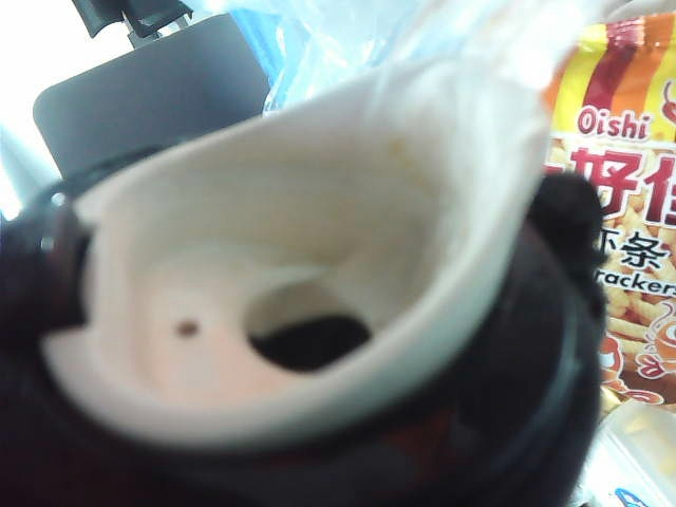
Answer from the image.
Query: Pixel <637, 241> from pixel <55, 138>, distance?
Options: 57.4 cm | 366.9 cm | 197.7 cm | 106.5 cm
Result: 57.4 cm
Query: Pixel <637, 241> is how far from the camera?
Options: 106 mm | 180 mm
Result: 180 mm
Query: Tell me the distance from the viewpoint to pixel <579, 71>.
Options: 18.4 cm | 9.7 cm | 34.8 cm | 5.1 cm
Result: 18.4 cm
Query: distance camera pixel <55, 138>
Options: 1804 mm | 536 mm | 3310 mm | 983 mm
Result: 536 mm
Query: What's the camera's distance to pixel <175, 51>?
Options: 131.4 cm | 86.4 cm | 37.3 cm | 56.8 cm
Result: 56.8 cm
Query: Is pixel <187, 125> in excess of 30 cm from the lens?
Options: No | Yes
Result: Yes
